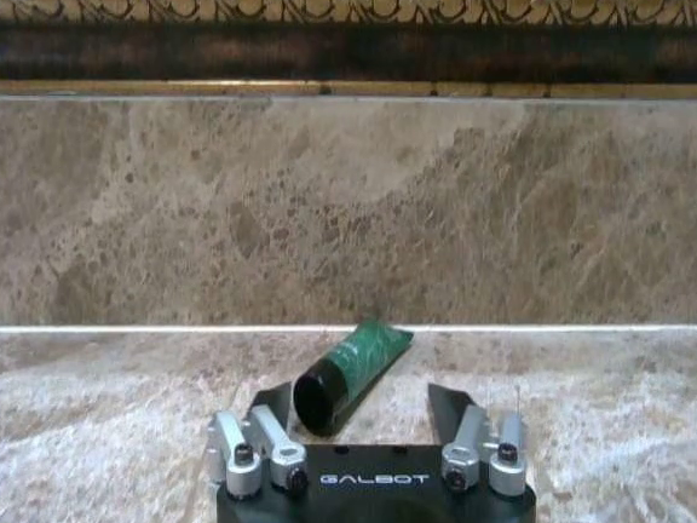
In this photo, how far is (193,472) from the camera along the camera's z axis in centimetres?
18.0

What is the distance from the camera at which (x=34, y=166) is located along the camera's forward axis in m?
0.259

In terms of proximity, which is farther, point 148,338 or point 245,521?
point 148,338

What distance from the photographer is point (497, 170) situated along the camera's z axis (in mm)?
268

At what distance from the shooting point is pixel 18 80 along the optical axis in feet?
0.823

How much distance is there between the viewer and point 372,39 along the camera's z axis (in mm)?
243

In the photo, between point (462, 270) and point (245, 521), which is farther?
point (462, 270)

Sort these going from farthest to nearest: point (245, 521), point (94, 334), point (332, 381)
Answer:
point (94, 334) > point (332, 381) > point (245, 521)

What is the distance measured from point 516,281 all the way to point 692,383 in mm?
110

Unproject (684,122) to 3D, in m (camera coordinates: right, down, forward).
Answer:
(0.223, -0.069, 0.265)

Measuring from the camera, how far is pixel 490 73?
0.839 ft

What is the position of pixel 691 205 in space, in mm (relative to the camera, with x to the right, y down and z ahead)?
(239, -29, 277)

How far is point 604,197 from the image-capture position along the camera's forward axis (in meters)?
0.274

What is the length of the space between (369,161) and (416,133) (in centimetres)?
3.4

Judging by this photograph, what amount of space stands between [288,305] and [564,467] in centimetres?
18.3

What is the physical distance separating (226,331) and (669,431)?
27.1cm

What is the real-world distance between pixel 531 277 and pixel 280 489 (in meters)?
0.231

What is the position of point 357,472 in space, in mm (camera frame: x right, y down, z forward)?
(3, 51, 125)

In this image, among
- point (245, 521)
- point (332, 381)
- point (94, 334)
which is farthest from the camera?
point (94, 334)

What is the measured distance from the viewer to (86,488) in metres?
0.171

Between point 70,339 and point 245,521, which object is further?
point 70,339

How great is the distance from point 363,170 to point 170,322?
0.164m

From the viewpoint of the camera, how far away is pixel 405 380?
0.793 ft
